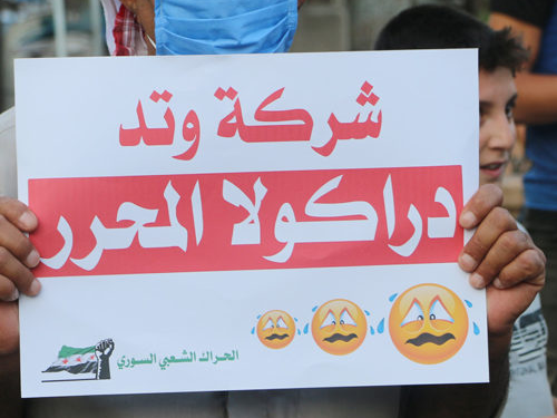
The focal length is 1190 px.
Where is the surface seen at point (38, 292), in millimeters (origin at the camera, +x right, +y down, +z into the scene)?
(-304, 106, 1509)

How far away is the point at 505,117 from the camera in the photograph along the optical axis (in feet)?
8.29

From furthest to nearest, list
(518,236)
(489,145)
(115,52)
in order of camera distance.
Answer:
(489,145) → (115,52) → (518,236)

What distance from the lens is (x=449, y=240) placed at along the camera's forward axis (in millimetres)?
1561

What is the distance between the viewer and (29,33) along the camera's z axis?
11306 millimetres

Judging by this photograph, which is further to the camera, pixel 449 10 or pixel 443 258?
pixel 449 10

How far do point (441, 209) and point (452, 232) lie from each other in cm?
3

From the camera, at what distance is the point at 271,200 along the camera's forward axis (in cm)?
157

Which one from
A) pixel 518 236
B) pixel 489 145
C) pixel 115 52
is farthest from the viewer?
pixel 489 145

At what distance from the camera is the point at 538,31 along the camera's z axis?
10.7ft

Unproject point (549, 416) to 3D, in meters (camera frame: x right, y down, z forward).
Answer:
(0.48, 0.37, 2.13)

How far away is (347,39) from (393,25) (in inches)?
211

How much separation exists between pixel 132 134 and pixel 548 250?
6.67ft

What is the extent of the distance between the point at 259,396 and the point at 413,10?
1.18 metres

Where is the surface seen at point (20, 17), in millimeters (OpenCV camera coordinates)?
(-3279, -2436, 15069)

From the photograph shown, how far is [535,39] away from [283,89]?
1.87m

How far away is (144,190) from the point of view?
1554mm

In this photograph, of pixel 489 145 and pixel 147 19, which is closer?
pixel 147 19

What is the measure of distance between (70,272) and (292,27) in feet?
1.64

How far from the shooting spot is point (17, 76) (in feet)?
4.96

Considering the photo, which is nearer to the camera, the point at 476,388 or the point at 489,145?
the point at 476,388

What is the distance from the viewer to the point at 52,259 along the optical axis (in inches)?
60.1

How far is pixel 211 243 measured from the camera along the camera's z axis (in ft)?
5.13
